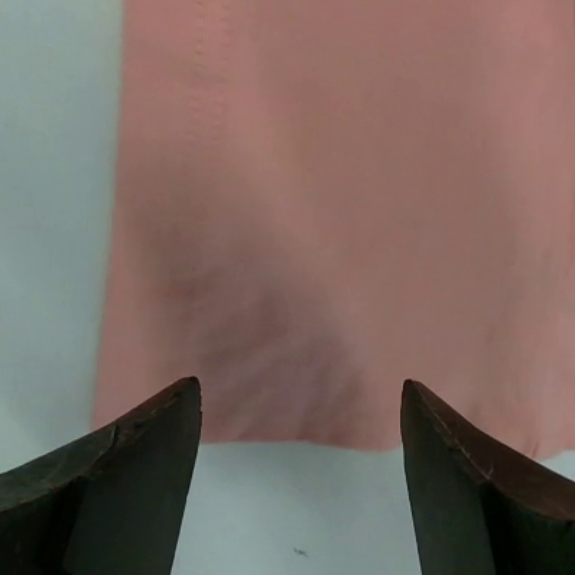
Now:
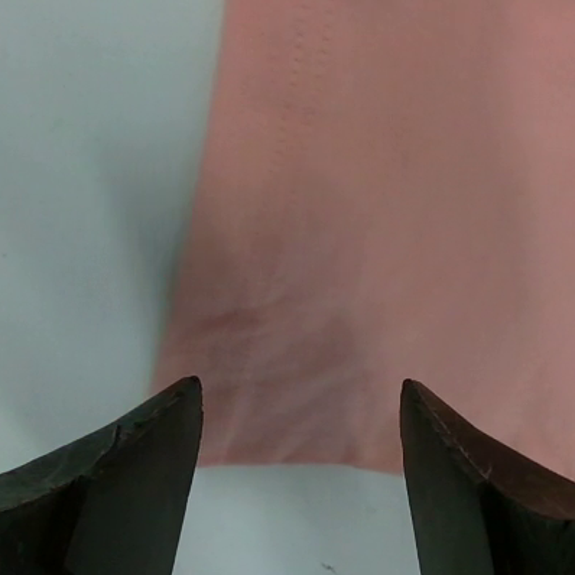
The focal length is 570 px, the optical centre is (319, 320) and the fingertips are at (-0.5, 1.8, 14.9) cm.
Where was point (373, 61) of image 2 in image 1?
[275, 25]
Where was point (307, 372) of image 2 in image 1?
[251, 344]
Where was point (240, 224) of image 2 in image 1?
[165, 199]
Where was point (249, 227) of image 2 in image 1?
[174, 202]
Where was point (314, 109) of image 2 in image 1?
[223, 76]
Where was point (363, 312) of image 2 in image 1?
[300, 282]
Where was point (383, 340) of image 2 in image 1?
[325, 309]
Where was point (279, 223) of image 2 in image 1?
[203, 194]
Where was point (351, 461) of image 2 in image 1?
[309, 437]
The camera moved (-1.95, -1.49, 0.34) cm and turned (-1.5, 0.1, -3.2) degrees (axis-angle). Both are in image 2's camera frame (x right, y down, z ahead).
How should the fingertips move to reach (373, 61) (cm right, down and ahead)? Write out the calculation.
In image 1: (275, 25)
Lens distortion: small
With the camera's turn undone = (275, 25) rotated by (1.5, -0.1, 3.2) degrees = (291, 4)
Disparity in x = 291 - 373 = -82 px
Pixels from centre = 291 - 319 = -28 px
Depth = (focal length · move right - pixels from centre · move ahead) / disparity = (570 · (-1.95) - (-28) · 0.34) / (-82) = (-1111.5 - (-9.52)) / (-82) = -1101.98 / (-82) = 13.4 cm
Right of the camera = (x - centre x) · depth / focal length = (373 - 319) · 13.4 / 570 = 1.3 cm
Down from the camera = (y - centre y) · depth / focal length = (61 - 320) · 13.4 / 570 = -6.1 cm
From the fingertips = (right, down, depth) - fingertips = (1.3, -6.1, 13.4) - (-0.5, 1.8, 14.9) = (1.8, -7.9, -1.5) cm
Would closing now pinch that exact spot? no
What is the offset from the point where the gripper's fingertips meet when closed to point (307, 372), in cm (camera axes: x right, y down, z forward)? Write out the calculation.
In image 1: (251, 344)
Lens distortion: small
With the camera's turn undone = (251, 344) rotated by (1.5, -0.1, 3.2) degrees = (249, 325)
Disparity in x = 249 - 307 = -58 px
Pixels from centre = 249 - 319 = -70 px
Depth = (focal length · move right - pixels from centre · move ahead) / disparity = (570 · (-1.95) - (-70) · 0.34) / (-58) = (-1111.5 - (-23.8)) / (-58) = -1087.7 / (-58) = 18.8 cm
Right of the camera = (x - centre x) · depth / focal length = (307 - 319) · 18.8 / 570 = -0.4 cm
Down from the camera = (y - centre y) · depth / focal length = (372 - 320) · 18.8 / 570 = 1.7 cm
From the fingertips = (right, down, depth) - fingertips = (-0.4, 1.7, 18.8) - (-0.5, 1.8, 14.9) = (0.1, -0.1, 3.9) cm
Would closing now pinch that exact spot? no
